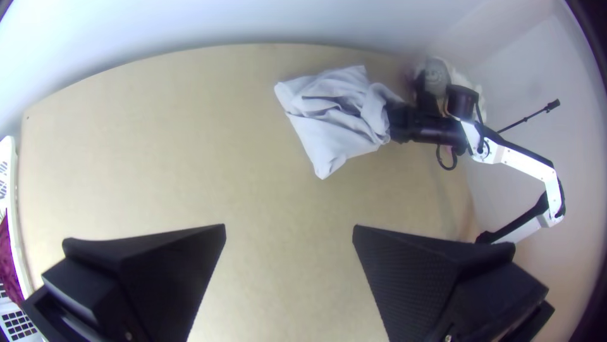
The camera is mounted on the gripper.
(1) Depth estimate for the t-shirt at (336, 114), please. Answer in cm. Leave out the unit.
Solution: 36.5
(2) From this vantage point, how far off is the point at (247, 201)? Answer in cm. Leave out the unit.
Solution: 31.8
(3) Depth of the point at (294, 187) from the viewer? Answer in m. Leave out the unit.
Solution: 0.351
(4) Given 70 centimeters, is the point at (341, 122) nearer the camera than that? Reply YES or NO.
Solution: YES
